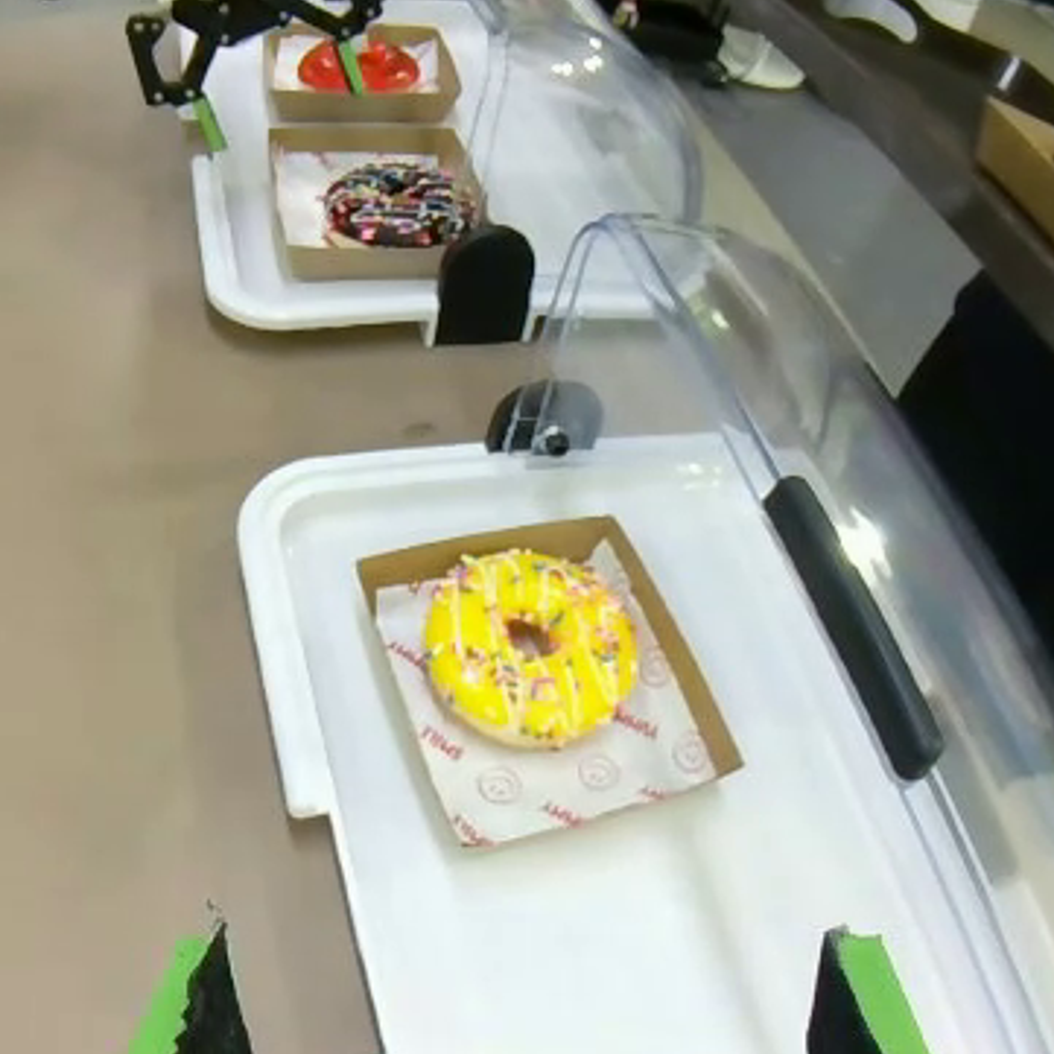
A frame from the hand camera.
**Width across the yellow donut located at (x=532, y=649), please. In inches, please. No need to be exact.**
about 4 in

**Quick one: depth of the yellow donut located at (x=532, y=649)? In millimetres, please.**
about 451 mm

